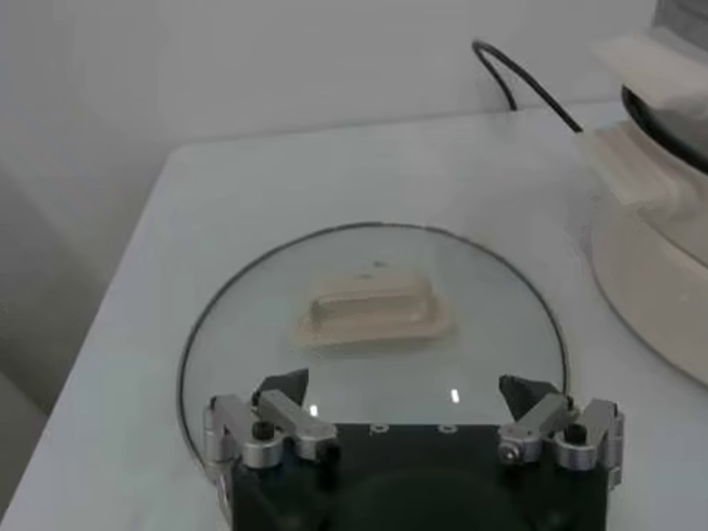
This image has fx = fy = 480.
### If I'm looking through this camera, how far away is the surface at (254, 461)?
0.145 m

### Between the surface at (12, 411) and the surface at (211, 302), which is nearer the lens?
the surface at (211, 302)

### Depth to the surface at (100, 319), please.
0.403 m

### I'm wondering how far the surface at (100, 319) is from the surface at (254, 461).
0.315 m

